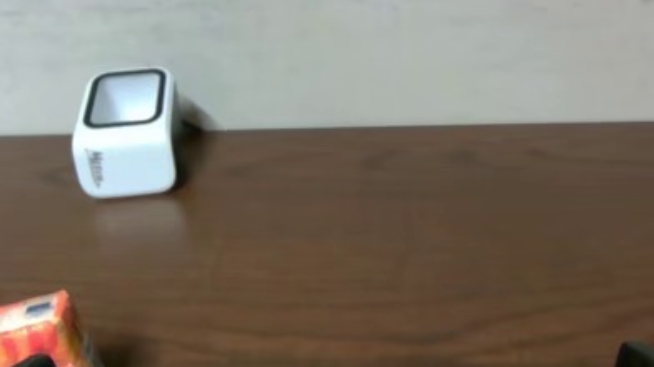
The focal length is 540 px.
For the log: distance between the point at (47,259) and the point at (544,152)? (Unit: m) About 0.463m.
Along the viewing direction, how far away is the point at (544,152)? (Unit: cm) About 54.2cm.
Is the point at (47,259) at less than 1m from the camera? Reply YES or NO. YES.
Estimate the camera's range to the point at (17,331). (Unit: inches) About 9.9in.
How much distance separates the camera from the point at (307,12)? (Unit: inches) About 22.1in.
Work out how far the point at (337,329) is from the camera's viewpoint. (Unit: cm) About 34.0cm.
